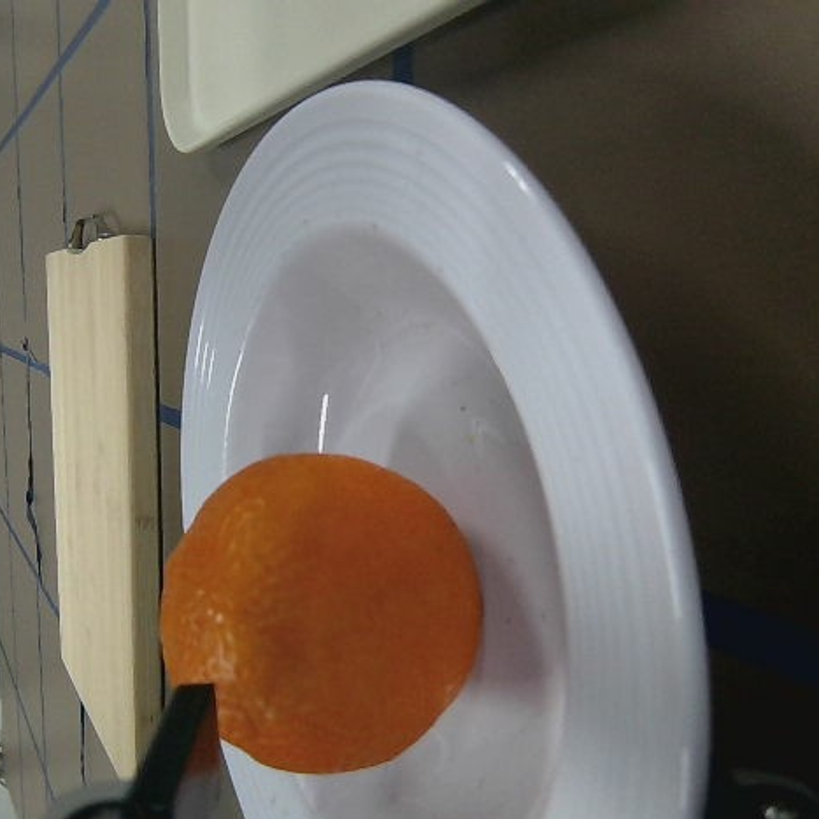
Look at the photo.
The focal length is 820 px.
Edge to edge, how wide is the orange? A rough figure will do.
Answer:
7 cm
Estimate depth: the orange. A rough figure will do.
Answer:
16 cm
